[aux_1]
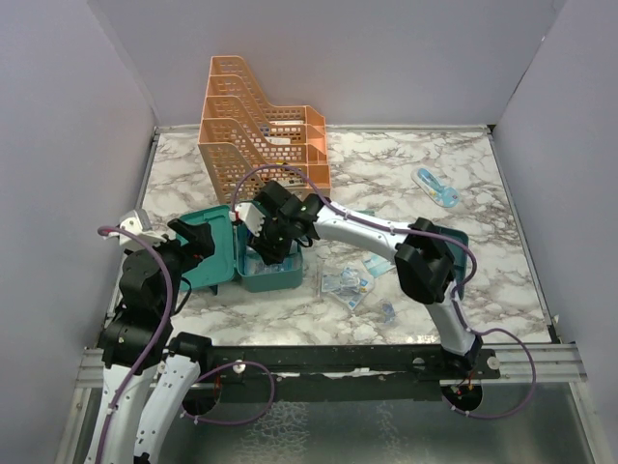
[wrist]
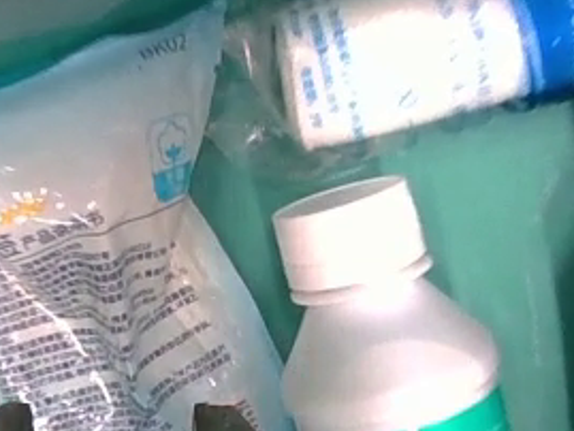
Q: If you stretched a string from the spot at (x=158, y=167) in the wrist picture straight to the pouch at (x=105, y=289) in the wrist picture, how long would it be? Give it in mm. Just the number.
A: 27
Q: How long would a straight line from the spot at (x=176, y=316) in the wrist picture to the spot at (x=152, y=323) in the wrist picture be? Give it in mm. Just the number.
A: 6
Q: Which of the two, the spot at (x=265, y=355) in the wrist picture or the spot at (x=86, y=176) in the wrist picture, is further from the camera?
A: spot at (x=265, y=355) in the wrist picture
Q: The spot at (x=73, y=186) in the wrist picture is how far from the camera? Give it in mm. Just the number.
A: 163
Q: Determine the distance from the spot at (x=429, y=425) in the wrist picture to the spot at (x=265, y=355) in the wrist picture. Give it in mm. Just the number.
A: 47
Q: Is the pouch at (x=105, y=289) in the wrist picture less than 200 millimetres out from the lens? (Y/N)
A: Y
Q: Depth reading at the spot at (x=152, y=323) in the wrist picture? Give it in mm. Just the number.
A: 179
